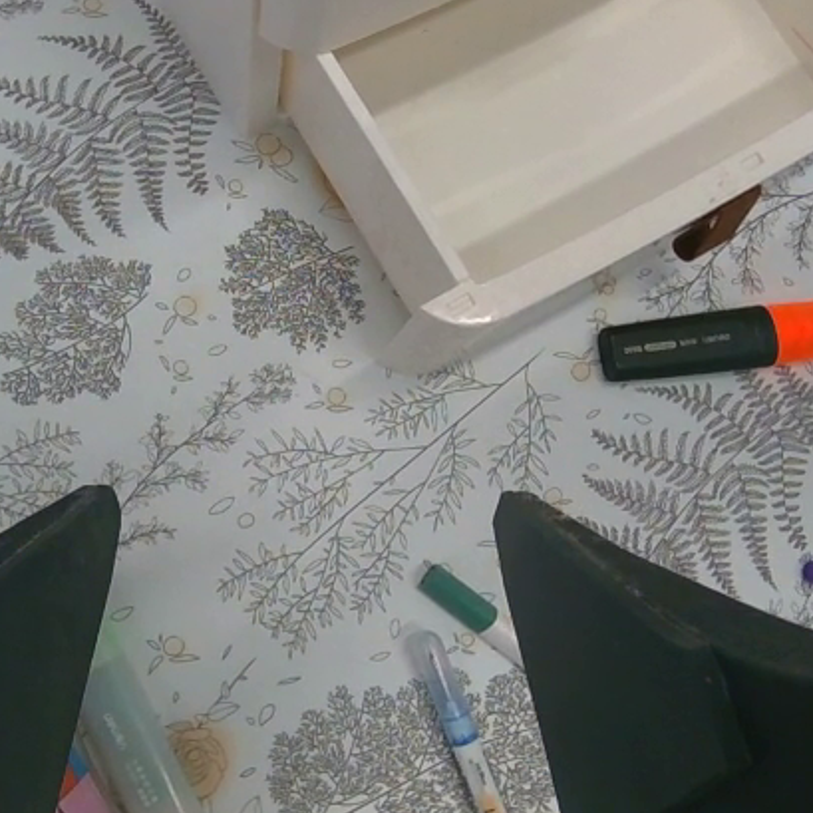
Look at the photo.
Suppose wrapping paper unrolled sideways across the frame reached the blue-capped pen at (458, 704) first and the orange cap at (808, 330) second. Which edge, right or left, did it start at? Answer in JSON.
Answer: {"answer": "left"}
For someone facing the lens head-on, which arm, left or right, could reach the orange cap at (808, 330) without crossing their body? Answer in JSON.
Answer: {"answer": "left"}
Say the bottom drawer at (627, 108) is blown leftward. Does it drift toward the edge or the middle of the image? Answer in JSON.
Answer: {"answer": "the middle"}
